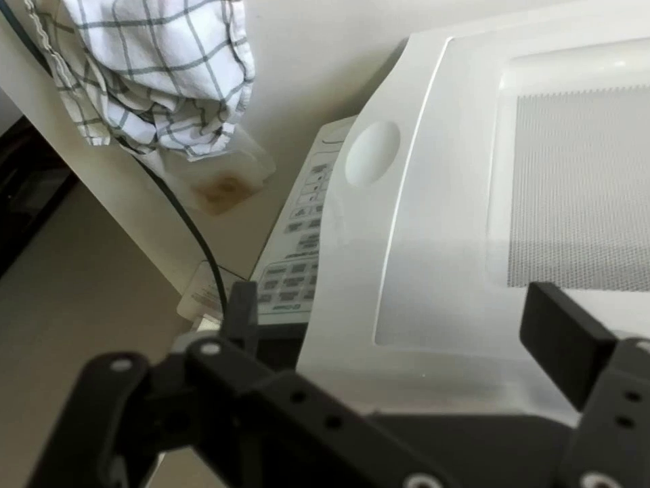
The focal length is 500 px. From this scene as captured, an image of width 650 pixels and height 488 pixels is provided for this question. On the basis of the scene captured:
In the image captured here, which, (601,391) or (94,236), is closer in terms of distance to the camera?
(601,391)

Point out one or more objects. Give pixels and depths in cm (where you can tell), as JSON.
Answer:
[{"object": "keypad", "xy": [305, 237], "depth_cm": 34.4}, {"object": "microwave door", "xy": [506, 203]}]

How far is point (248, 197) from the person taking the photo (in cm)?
58.9

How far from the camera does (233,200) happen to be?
0.602 meters

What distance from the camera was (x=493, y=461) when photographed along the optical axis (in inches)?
3.36

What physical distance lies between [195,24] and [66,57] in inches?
6.11

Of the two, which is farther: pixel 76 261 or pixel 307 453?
pixel 76 261

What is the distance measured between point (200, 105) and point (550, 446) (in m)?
0.449

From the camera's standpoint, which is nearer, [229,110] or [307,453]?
[307,453]

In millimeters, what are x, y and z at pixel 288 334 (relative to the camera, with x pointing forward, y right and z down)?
(299, -22, 55)

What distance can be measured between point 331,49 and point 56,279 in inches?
53.89

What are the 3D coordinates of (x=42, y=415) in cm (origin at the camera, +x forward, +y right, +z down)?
(114.6, -67.4, 40.9)

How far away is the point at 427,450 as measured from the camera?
0.087m

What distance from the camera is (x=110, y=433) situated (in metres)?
0.085

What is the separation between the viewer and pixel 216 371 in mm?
104

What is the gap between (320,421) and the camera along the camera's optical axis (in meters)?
0.085

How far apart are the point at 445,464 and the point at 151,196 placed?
0.623 meters

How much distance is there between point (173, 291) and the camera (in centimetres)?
120.3
